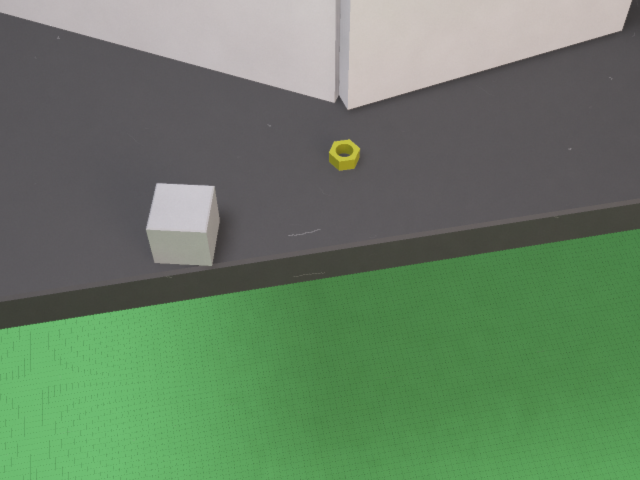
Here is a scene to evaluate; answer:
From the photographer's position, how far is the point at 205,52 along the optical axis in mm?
581

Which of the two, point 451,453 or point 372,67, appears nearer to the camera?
point 372,67

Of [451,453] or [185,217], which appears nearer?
[185,217]

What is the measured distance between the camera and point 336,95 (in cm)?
57.2

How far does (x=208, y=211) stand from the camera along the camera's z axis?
0.481 meters

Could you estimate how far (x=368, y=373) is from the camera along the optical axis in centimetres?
150.9

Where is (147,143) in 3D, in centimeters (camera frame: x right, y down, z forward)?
(-10.4, -5.8, 55.3)

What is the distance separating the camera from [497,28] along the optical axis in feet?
1.837

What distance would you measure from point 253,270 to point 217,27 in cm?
15.9

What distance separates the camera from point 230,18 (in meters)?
0.550

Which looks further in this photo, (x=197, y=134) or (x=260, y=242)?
(x=197, y=134)

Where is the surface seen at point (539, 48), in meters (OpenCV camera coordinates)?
(0.142, -0.124, 0.590)

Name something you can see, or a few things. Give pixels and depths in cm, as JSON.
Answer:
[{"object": "cube", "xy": [183, 224], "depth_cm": 47.5}]

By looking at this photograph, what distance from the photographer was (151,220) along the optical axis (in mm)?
477

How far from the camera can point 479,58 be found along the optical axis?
0.575 meters

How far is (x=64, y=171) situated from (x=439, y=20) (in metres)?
0.238

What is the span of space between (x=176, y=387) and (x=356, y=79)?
1039 millimetres

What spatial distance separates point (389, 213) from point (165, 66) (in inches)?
7.33
